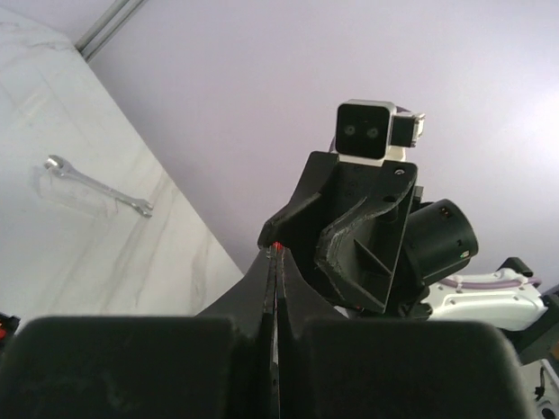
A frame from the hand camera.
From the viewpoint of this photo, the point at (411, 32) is 655 mm away.
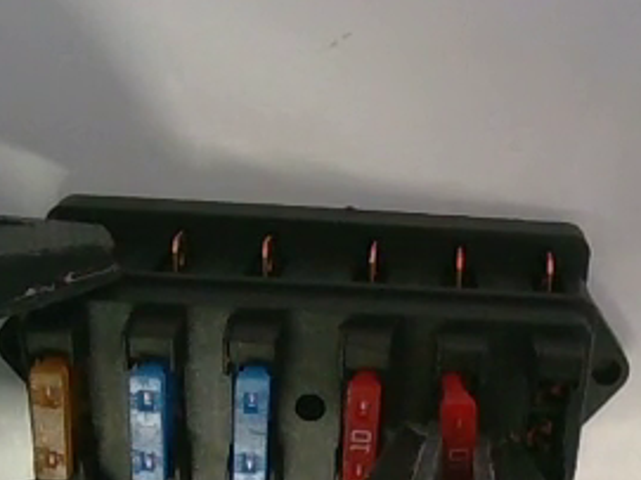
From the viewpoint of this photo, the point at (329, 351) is 153 mm away.
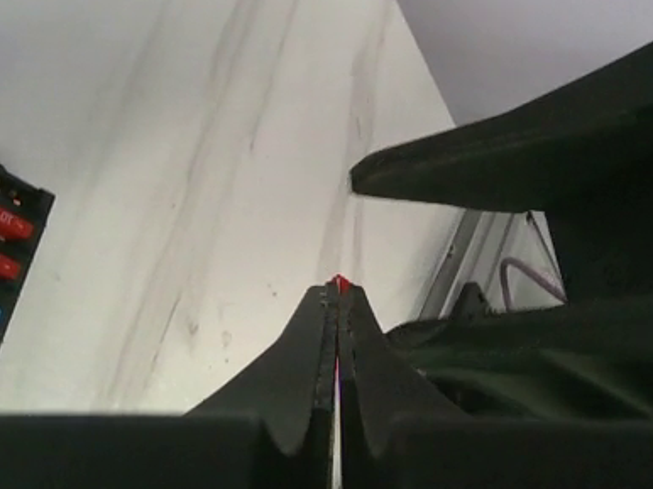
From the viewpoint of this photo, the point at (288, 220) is 406 mm away.
